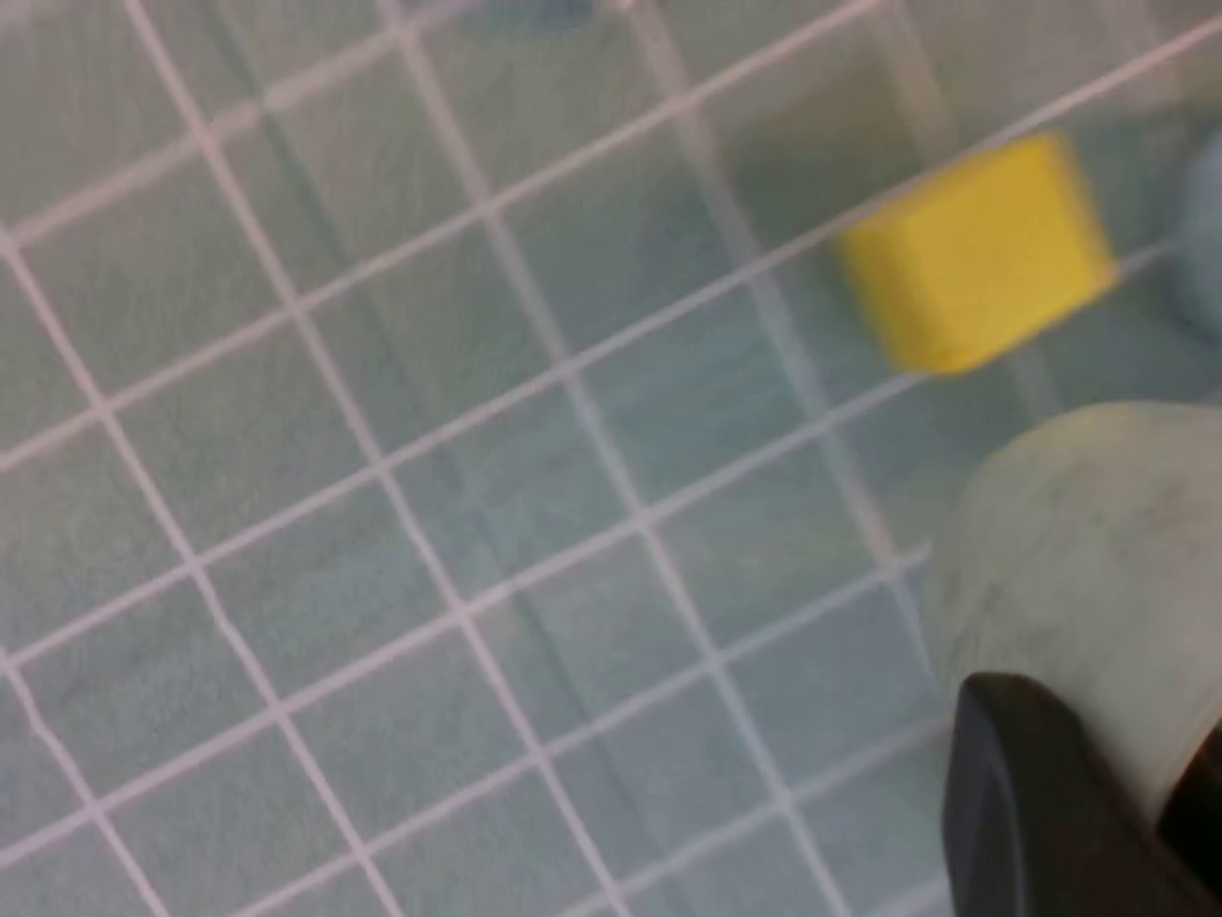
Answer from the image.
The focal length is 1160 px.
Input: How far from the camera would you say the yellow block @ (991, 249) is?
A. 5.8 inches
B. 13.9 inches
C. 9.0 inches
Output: C
